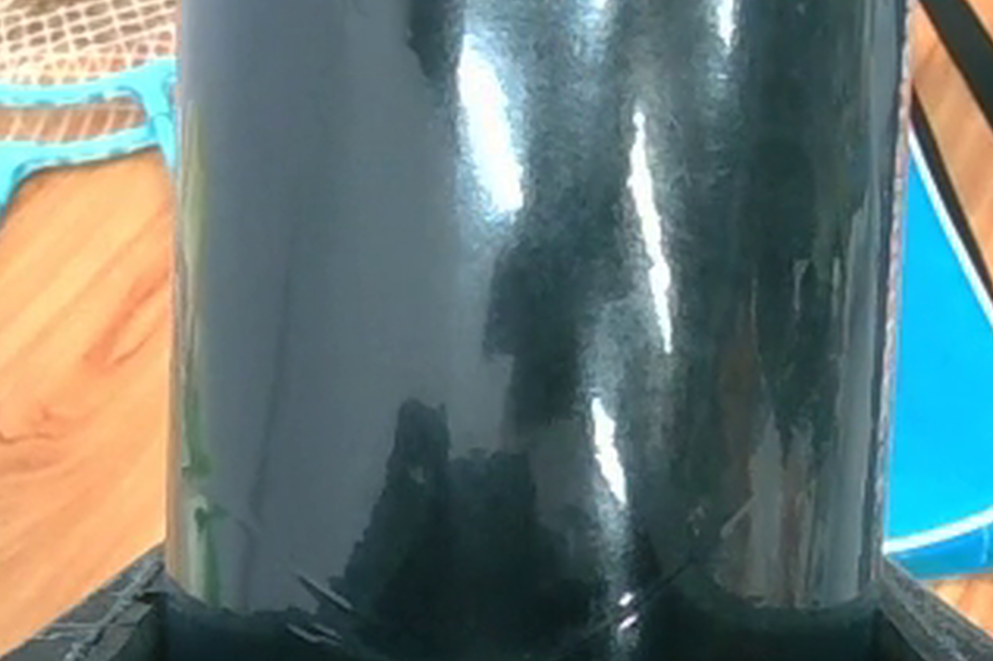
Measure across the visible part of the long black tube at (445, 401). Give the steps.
Actual size ≈ 5.7 cm
Endpoints: (177, 395), (884, 411)
Apparent size = √((884 − 177)² + (411 − 395)²) = 707 px
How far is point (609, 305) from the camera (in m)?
0.095
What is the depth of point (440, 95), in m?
0.094
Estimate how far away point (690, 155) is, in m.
0.095
